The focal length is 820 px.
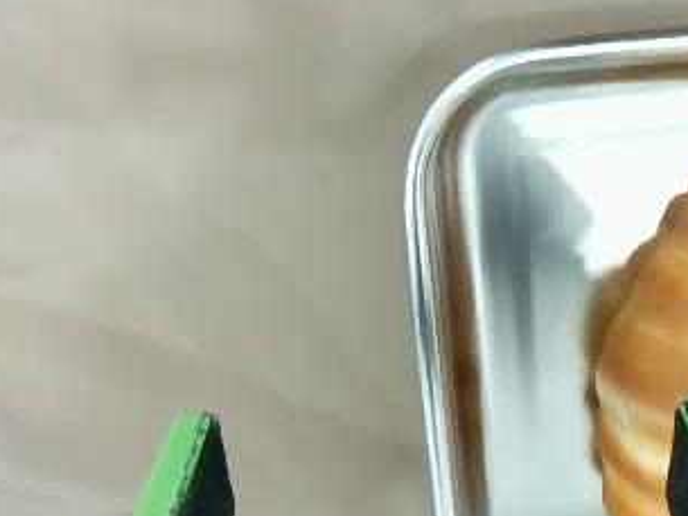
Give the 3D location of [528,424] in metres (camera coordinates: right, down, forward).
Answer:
(0.053, 0.049, 0.229)

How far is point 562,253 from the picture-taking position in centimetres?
21.4

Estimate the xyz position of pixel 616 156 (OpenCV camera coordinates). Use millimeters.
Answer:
(71, -26, 205)

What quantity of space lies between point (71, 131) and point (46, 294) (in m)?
0.051

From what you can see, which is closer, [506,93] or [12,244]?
[506,93]

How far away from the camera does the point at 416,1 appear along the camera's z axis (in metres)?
0.201

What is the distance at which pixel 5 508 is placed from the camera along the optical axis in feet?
0.869

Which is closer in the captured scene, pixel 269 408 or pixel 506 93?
pixel 506 93

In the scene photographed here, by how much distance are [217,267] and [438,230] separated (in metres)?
0.063

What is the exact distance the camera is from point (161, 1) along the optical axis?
0.686 ft

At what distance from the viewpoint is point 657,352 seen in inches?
7.35

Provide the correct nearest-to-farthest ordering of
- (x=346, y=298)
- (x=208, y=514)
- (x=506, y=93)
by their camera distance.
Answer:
(x=208, y=514), (x=506, y=93), (x=346, y=298)

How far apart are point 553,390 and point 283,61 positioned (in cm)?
11.8

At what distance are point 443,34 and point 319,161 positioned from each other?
47mm

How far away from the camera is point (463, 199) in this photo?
0.213m

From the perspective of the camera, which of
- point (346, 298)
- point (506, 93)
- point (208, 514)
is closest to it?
point (208, 514)

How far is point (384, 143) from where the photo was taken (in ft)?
0.698

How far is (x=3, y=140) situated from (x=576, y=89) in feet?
0.535

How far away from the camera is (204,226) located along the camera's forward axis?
22.6 centimetres

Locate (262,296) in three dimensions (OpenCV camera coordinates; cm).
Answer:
(-2.3, 1.1, 22.9)

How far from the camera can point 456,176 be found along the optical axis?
212mm

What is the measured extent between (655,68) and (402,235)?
0.263 ft

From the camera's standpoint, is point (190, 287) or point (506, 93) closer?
point (506, 93)
